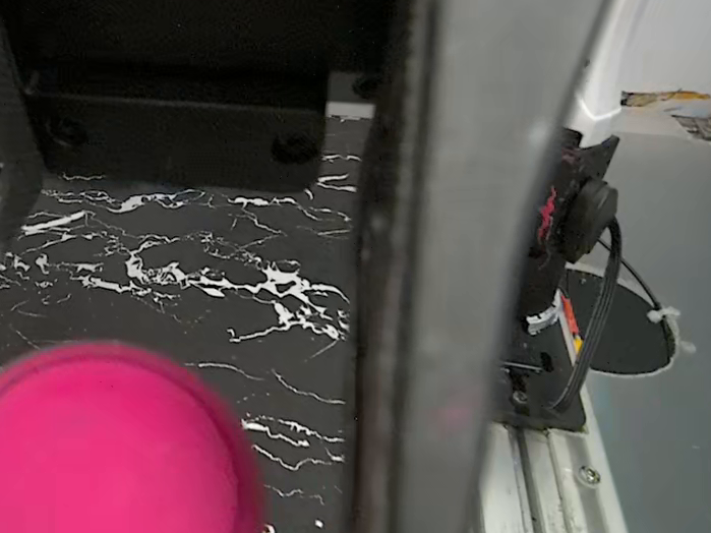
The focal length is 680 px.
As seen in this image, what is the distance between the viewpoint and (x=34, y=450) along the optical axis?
6.4 cm

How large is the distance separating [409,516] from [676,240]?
0.65 meters

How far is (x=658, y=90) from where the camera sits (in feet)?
2.73

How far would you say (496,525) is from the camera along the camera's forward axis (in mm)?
452

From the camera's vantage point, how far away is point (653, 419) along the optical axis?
20.75 inches

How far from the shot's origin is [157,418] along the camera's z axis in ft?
0.23

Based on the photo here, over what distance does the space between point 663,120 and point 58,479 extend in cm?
83.8

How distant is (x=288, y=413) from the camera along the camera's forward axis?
0.47m

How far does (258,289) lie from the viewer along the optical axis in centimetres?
54.6

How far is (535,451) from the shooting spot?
0.49 meters

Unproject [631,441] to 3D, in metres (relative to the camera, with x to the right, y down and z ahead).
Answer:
(0.147, 0.092, 0.510)

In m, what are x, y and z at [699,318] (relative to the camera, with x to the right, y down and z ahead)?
(0.218, 0.027, 0.600)

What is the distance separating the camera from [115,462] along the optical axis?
2.59 inches

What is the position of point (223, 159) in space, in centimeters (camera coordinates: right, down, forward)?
(-2.1, -1.6, 10.9)
